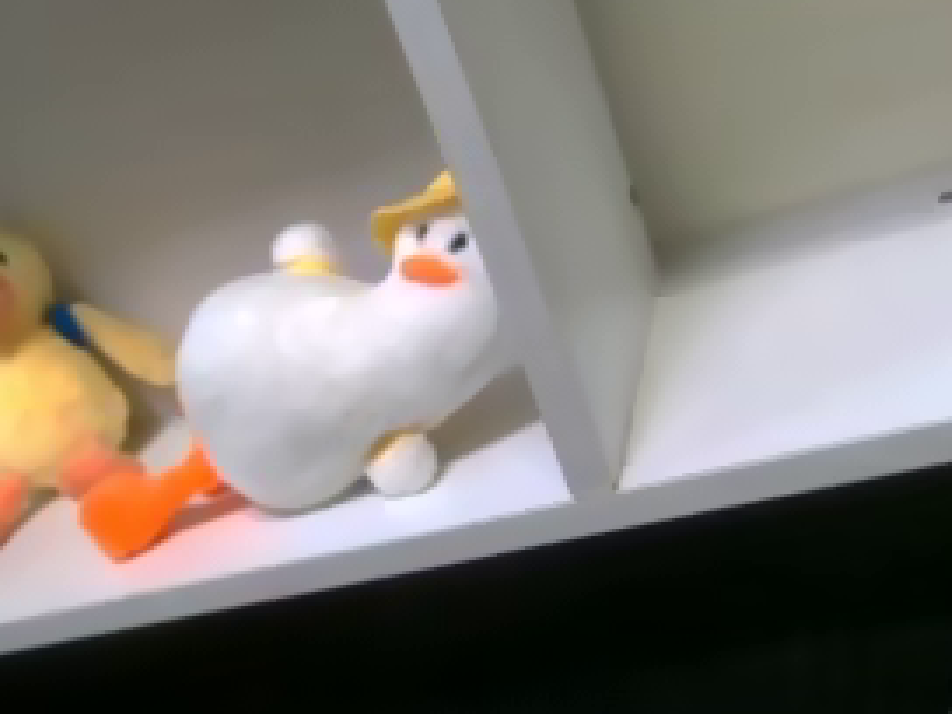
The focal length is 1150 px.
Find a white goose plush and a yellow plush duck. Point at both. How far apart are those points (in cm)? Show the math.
White goose plush: pixel (330, 362), depth ≈ 34.4 cm
Yellow plush duck: pixel (26, 386), depth ≈ 46.0 cm
Offset across the image ≈ 13.9 cm
Depth offset = 46.0 - 34.4 = 11.6 cm
Total distance = sqrt(offset across the image^2 + depth offset^2) = sqrt(13.9^2 + 11.6^2) = 18.1 cm
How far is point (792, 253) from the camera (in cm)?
42.7
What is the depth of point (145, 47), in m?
0.46
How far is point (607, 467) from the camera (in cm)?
31.5
